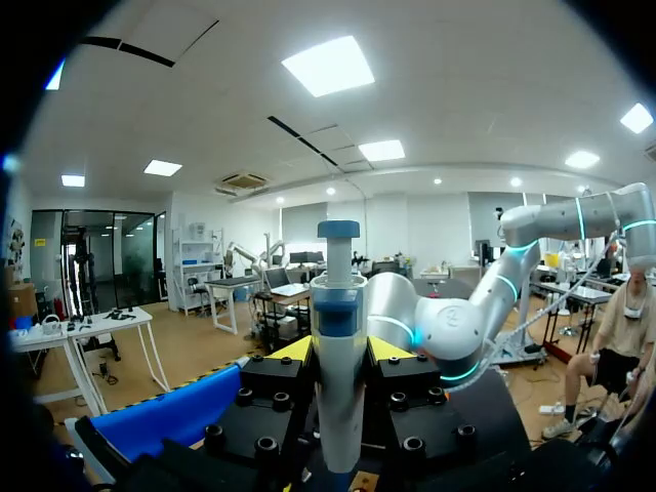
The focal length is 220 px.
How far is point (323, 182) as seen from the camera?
4.12 metres

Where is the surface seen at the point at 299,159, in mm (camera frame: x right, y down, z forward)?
(-608, -1540, 3183)

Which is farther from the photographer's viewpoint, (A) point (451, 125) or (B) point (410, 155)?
(B) point (410, 155)

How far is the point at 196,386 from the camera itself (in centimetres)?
18.4

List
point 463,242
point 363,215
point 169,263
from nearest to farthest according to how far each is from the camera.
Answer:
point 169,263
point 463,242
point 363,215

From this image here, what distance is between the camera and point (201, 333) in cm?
264.3

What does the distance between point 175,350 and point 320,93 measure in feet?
10.77

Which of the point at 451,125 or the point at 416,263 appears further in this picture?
the point at 416,263

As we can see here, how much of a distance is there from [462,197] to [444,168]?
71.35 inches

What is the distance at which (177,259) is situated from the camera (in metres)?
3.69

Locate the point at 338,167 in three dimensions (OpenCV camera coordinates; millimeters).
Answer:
(12, -1567, 3628)

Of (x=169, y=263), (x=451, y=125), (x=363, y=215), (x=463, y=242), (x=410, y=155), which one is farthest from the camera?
(x=363, y=215)

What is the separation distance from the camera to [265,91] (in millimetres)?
1480

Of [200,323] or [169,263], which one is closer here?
[200,323]

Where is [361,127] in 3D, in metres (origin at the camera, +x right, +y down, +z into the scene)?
(0.278, -1.544, 2.277)

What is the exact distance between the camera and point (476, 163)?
2.92 meters

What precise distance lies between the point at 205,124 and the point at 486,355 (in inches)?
110.93

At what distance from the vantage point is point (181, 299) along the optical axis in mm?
3642

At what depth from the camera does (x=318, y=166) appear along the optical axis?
353.7cm

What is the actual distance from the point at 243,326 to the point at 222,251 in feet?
7.50

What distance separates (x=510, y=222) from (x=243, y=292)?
5127 millimetres

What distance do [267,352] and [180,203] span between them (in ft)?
12.44

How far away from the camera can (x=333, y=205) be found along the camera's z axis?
5688 millimetres
